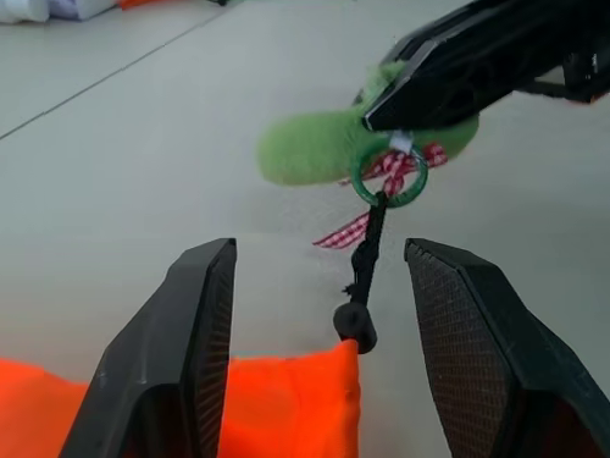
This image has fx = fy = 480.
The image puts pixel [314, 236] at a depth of 19.7 cm.
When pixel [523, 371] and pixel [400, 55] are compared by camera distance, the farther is pixel [400, 55].
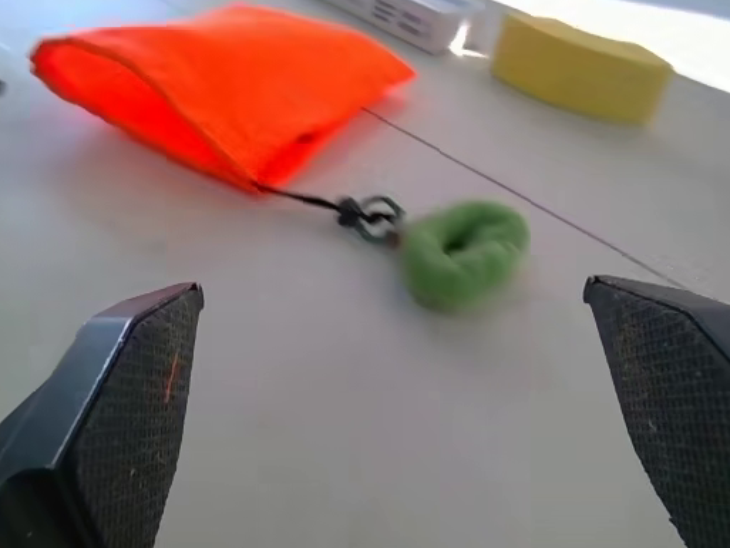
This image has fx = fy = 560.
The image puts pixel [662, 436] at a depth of 7.9 cm.
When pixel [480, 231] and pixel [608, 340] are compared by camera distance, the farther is pixel [480, 231].
